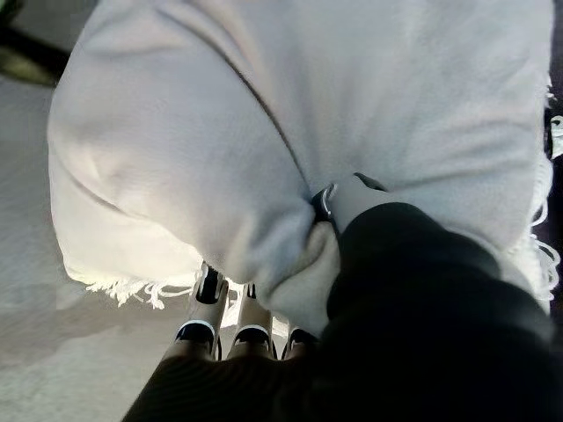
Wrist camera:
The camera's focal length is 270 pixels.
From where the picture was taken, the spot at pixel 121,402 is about 37.8 cm away.
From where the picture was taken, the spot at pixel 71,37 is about 43.3 cm away.
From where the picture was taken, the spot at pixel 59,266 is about 36.4 cm away.
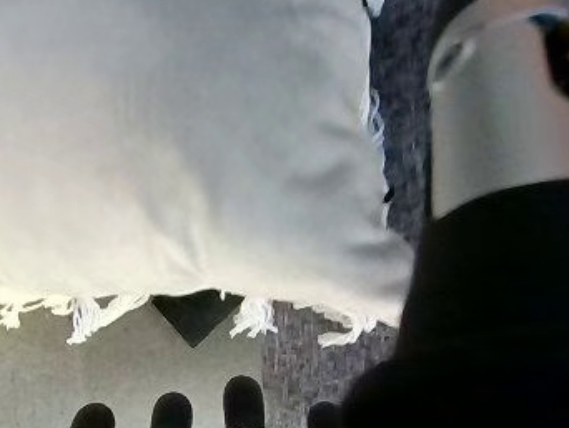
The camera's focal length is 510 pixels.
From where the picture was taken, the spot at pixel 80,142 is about 16.1 cm away.
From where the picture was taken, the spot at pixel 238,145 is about 15.3 cm away.
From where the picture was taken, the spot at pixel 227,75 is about 15.2 cm away.
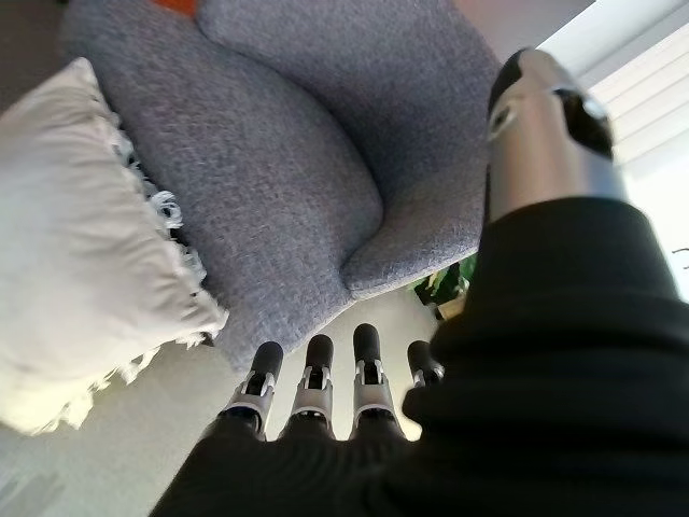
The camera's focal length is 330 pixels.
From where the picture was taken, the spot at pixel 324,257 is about 52.6 cm away.
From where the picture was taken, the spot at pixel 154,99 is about 43.1 cm away.
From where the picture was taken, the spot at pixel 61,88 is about 39.2 cm away.
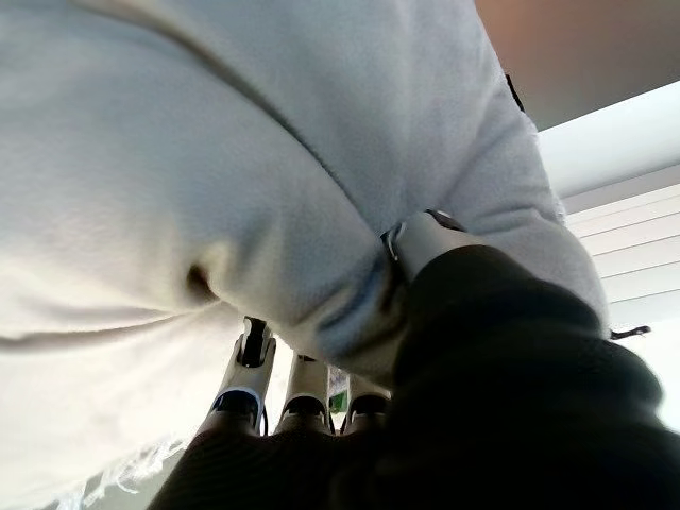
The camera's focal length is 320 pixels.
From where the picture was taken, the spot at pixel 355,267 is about 7.7 cm away.
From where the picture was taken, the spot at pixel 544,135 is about 64.3 cm away.
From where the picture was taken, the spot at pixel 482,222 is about 9.7 cm away.
